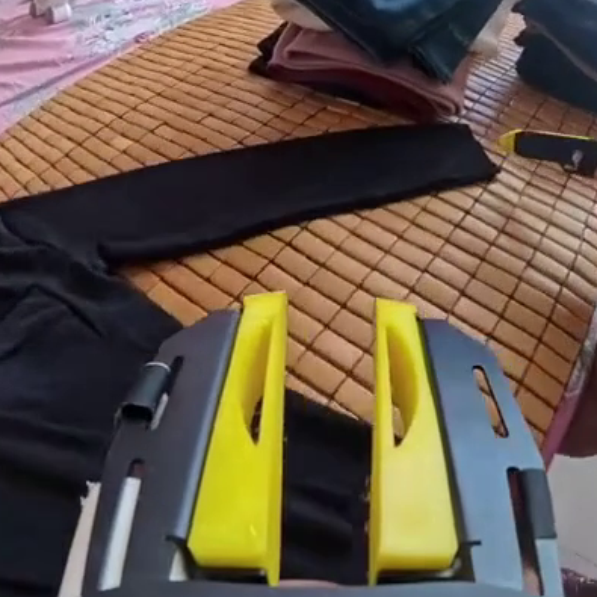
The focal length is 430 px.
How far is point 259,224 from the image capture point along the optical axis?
0.397m

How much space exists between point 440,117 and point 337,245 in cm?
24.6

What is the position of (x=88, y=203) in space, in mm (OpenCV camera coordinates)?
(-233, -103, 434)

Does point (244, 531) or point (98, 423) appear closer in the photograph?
point (244, 531)

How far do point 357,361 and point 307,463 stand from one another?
88mm

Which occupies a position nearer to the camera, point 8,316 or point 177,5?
point 8,316

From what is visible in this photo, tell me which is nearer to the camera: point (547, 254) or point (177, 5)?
point (547, 254)

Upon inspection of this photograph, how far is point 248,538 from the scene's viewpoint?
2.46 inches

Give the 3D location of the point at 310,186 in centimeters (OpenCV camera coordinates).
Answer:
(1.1, -11.2, 41.9)

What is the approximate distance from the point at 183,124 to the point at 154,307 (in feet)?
0.934

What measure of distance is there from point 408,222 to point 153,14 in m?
0.780

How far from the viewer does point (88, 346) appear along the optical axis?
0.331 m

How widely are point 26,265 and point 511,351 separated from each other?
18.39 inches

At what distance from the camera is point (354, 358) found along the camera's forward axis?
0.324 m

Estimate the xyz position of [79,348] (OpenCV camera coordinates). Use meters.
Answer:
(-0.184, 0.041, 0.331)

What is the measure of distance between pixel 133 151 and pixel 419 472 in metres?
0.522

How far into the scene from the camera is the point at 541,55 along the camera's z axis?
485mm

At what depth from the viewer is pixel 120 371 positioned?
31.9 centimetres

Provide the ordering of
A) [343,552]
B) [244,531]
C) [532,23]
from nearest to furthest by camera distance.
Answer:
[244,531] < [343,552] < [532,23]

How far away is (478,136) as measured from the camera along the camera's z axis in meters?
0.470

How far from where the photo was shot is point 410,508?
0.066m

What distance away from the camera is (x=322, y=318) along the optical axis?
346 mm

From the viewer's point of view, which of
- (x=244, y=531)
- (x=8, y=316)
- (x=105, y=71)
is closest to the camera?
(x=244, y=531)
